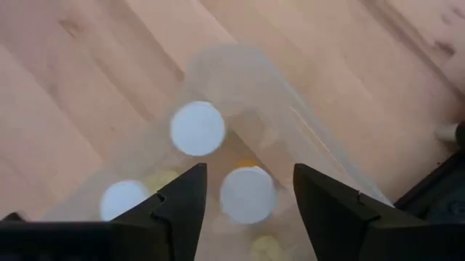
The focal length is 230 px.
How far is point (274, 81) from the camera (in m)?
0.175
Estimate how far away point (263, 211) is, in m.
0.109
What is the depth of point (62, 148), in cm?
18.8
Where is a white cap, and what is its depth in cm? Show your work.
Location: (197, 130)
Opposite edges: (172, 141), (221, 117)
Apparent size = √((221 − 172)² + (141 − 117)²) = 55 px
Real size ≈ 2.6 cm
Distance from the camera = focal length × real size / apparent size = 230 × 2.6 / 55 = 10.9 cm
